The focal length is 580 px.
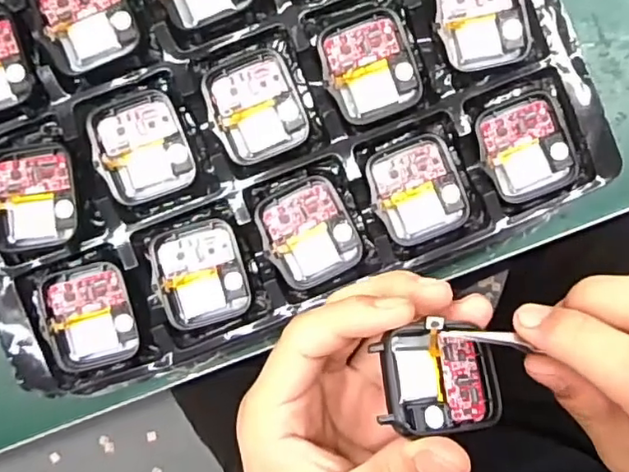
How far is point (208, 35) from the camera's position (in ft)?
0.815

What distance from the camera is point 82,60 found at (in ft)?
0.836

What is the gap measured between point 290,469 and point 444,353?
7.1 cm

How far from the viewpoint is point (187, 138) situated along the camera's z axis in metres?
0.251

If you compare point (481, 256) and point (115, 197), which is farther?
point (481, 256)

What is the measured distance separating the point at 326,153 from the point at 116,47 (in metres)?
0.096

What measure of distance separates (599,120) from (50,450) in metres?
1.149

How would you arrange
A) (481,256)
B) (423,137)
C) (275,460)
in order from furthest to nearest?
(481,256), (423,137), (275,460)

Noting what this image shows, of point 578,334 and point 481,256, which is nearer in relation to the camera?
point 578,334

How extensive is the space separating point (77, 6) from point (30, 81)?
0.036 meters

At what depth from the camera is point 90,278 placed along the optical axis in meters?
0.261

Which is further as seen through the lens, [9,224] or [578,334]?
[9,224]

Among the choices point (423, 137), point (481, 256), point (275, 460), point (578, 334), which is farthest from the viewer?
point (481, 256)

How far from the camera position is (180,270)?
10.09 inches

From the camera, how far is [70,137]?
253mm

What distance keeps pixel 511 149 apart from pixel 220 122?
12.3 centimetres

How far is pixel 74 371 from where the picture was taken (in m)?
0.264

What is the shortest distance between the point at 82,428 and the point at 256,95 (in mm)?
1041

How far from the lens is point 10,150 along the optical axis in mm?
263

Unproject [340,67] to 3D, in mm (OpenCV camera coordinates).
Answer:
(12, -71, 245)

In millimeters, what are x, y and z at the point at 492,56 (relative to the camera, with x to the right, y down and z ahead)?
(77, -77, 240)

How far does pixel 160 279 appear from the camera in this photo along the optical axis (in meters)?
0.256

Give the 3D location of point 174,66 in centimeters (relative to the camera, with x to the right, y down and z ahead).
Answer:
(-5.6, -7.0, 25.0)
